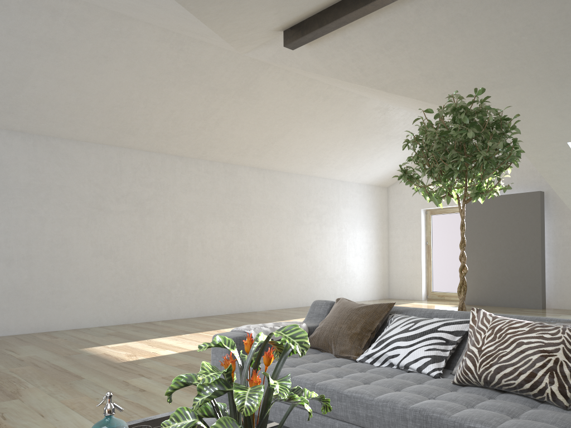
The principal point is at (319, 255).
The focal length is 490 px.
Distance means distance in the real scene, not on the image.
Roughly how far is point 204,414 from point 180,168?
25.4 feet

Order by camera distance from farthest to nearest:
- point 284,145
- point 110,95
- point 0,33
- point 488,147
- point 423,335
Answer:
point 284,145 > point 110,95 > point 0,33 > point 488,147 > point 423,335

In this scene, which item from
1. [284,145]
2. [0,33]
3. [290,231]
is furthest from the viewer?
[290,231]

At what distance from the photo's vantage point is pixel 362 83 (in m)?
6.43

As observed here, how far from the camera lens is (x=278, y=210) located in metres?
9.92

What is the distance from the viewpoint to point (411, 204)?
11852 millimetres

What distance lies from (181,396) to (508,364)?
7.94ft

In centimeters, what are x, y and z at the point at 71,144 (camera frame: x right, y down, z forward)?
(-363, -162, 723)

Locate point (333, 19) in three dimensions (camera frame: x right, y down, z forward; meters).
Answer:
(0.15, -2.48, 5.20)

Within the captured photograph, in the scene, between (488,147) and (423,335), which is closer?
(423,335)

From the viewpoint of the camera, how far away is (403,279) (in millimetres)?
12026

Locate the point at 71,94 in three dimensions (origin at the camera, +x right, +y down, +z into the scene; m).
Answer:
(-3.20, -2.06, 6.36)

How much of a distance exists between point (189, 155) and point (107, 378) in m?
5.18

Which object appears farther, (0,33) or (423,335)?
(0,33)

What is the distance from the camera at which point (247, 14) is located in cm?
459

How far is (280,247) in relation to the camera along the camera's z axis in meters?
9.94

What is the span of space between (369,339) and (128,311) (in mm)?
5941

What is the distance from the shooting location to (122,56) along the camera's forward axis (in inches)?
236

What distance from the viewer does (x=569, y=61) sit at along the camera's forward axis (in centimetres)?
517

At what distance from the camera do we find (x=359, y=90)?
7.23m

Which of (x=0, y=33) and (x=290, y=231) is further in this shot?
(x=290, y=231)

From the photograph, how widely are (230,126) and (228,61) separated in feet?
5.09

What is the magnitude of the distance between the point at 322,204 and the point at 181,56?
5.07 meters
